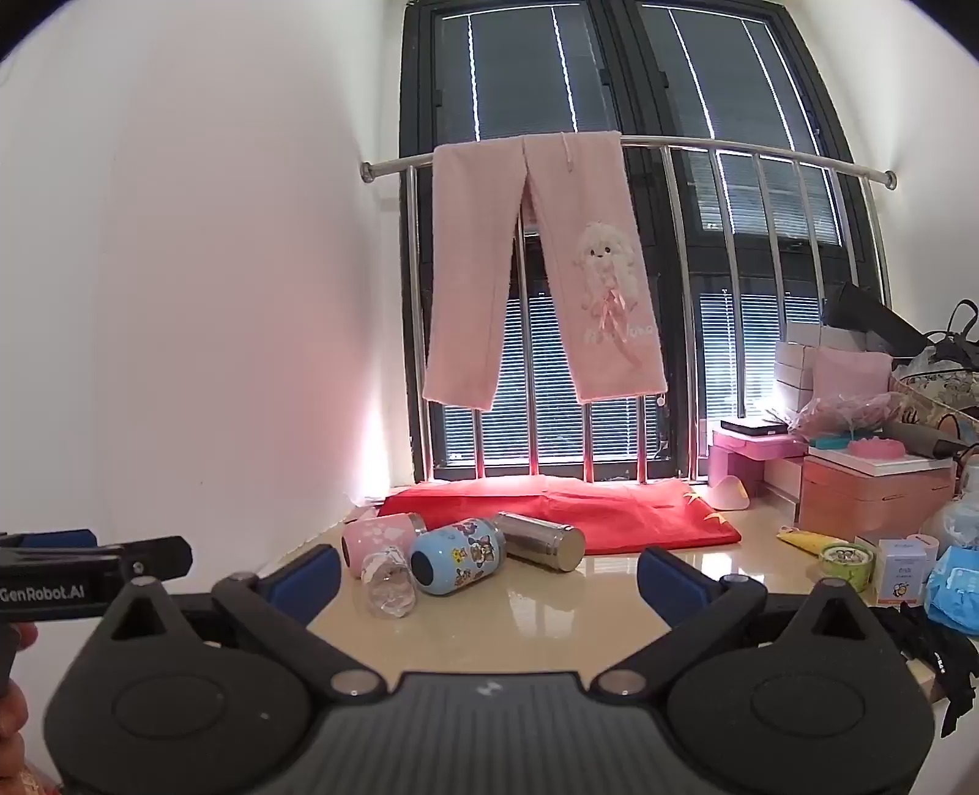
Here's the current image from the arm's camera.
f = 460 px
If a laser dot intended for the tape roll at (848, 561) fell on the blue cartoon cup at (446, 559), would the dot be off to the left or right of where it should be?
Answer:
left
Of the pink cup at (365, 536) or the tape roll, which would a right-moving sweep hit last?
Answer:
the tape roll
